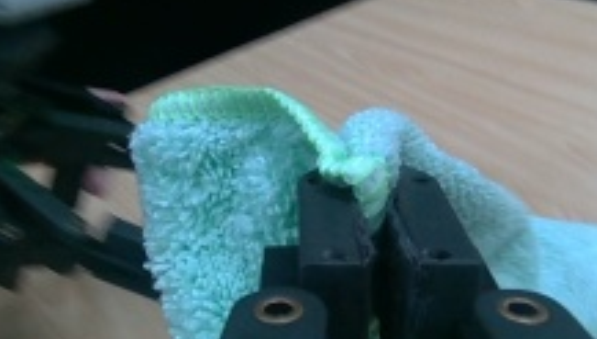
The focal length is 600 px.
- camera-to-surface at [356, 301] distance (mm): 77
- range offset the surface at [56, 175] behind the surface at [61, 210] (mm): 52
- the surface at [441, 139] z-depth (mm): 388
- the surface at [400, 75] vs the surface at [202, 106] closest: surface at [202, 106]
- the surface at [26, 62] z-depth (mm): 227
